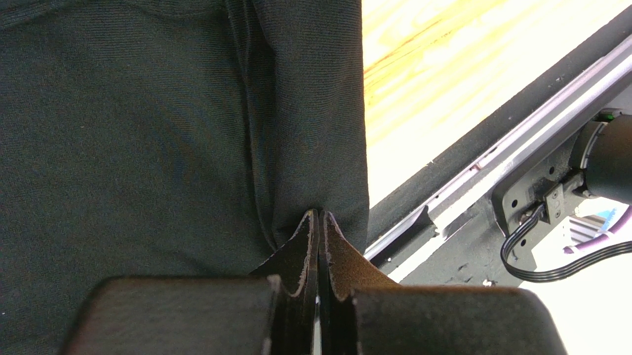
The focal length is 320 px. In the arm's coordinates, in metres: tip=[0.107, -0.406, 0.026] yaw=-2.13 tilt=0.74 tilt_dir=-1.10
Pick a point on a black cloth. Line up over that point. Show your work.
Black cloth: at (183, 102)
Going straight down, the gripper lands at: (306, 211)
Error right in the picture ≈ -0.054 m
Error up in the picture ≈ 0.054 m
Picture right, in the arm's axes = (cos(yaw), sin(yaw)) = (cos(-2.13), sin(-2.13)) = (-0.531, -0.848)
Picture up, in the arm's axes = (-sin(yaw), cos(yaw)) = (0.848, -0.531)
Move = error right · picture right + error up · picture up = -0.054 · (-0.531, -0.848) + 0.054 · (0.848, -0.531) = (0.074, 0.017) m
Goal = tip + move = (0.107, -0.406) + (0.074, 0.017) = (0.181, -0.389) m
Length of the move = √(0.074² + 0.017²) = 0.076 m
Lined up before moving (within 0.02 m)? 0.076 ≥ 0.02, so no
